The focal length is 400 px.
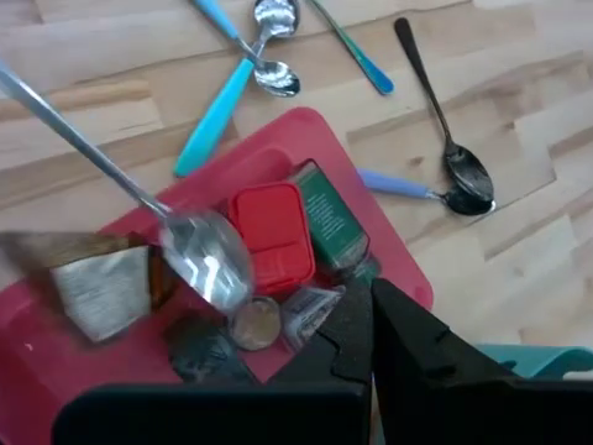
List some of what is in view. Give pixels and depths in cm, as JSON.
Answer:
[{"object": "black spoon", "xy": [450, 167], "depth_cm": 39.4}, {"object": "green packet", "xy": [329, 213], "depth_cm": 30.3}, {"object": "red box", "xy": [271, 235], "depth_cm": 24.5}]

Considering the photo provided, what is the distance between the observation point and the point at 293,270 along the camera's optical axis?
0.814 feet

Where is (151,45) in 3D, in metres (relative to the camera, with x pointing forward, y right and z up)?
(0.312, -0.109, 0.134)

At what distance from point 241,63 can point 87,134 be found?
12.6 centimetres

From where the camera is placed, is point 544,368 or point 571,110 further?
point 571,110

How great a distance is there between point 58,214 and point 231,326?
14.1 centimetres

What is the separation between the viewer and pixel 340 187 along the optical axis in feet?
1.03

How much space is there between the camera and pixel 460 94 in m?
0.42

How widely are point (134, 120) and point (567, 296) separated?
1.646 ft

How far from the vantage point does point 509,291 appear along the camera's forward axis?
0.42 metres

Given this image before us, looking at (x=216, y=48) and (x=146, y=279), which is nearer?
(x=146, y=279)

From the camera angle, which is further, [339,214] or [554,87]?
[554,87]

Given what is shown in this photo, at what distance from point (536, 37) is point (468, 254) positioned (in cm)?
29.4

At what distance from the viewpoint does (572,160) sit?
47.9 centimetres

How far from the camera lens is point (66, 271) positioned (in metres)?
0.22

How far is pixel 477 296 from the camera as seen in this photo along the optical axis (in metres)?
0.41

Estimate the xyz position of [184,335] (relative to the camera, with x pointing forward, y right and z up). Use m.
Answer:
(0.249, -0.068, -0.069)

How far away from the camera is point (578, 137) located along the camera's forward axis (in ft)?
1.60
